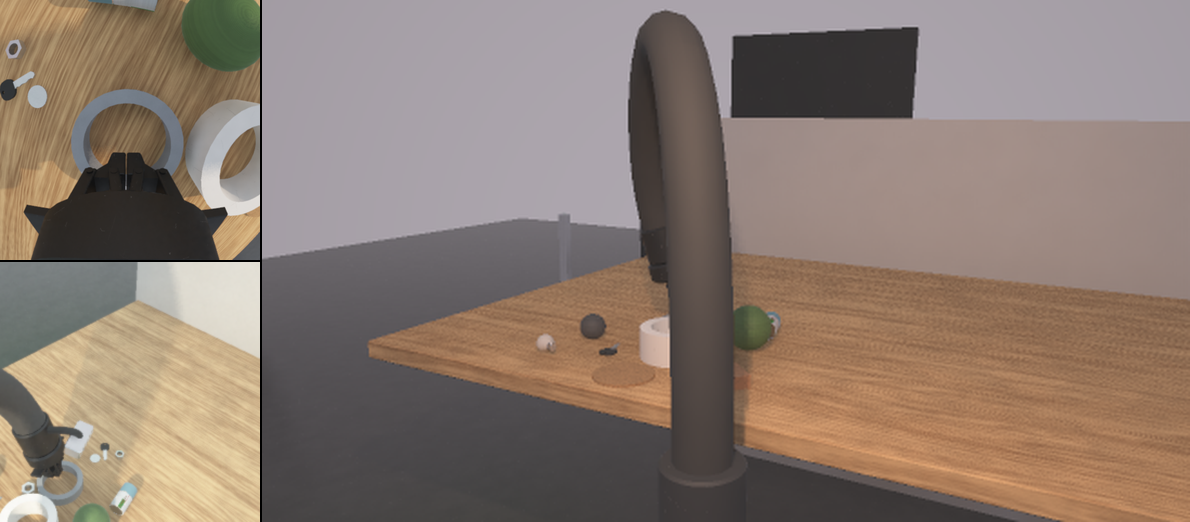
**What is the distance between the point at <95, 16> and the coin at pixel <37, 96>, measured point to point? A rough figure will do. Tell me briefly.**
About 10cm.

**what is distance of the coin at pixel <37, 96> to the camera
A rough figure will do. Answer in a sentence.**
The depth is 16cm.

**More than 9cm between the camera and the key at pixel <13, 85>? (yes/no)**
yes

**How far does the nut at pixel <12, 48> lie from the point of view of this shot? A rough figure will do. Answer in a sentence.**
I'd estimate 15cm.

**Does the ball at pixel <225, 32> appear closer to the camera than the point at <165, 58> in this picture? (yes/no)**
yes

**What's the depth of the point at <155, 144> in this frame? A rough figure will do. Answer in a sentence.**
That's 17cm.

